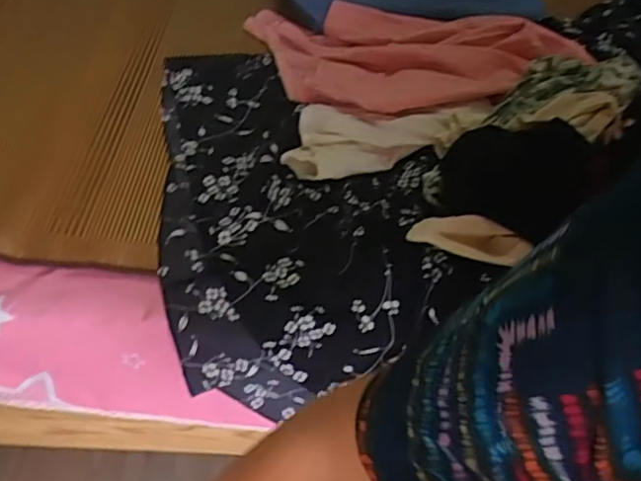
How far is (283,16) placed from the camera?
1119mm

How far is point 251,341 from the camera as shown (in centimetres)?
72.3

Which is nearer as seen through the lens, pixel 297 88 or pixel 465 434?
pixel 465 434

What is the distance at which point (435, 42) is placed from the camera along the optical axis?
3.183 ft

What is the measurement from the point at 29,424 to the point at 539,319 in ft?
2.909

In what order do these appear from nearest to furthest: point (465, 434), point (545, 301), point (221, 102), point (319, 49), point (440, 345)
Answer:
point (545, 301) → point (465, 434) → point (440, 345) → point (221, 102) → point (319, 49)

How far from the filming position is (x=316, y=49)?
1.063 metres

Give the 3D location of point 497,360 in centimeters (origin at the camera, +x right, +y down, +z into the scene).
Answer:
(7.2, 4.9, 24.0)

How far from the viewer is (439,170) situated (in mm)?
792

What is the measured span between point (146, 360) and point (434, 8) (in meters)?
0.818

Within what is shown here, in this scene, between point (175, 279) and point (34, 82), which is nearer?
point (175, 279)

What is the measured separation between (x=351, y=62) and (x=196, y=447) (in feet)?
2.252

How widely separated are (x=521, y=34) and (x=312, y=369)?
24.31 inches

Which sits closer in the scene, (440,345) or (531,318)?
(531,318)

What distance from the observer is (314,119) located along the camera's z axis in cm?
89.9

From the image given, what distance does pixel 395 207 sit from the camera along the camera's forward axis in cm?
79.3

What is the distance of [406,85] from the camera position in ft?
2.984

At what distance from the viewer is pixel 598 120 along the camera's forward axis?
737 mm

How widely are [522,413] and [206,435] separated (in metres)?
0.755

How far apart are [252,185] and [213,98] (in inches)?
9.05

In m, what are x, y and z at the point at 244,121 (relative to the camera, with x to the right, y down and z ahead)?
(-0.121, -0.188, 0.930)

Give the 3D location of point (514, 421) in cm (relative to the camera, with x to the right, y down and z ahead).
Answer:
(7.6, 7.1, 23.1)

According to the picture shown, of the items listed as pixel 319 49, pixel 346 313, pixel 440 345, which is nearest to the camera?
pixel 440 345
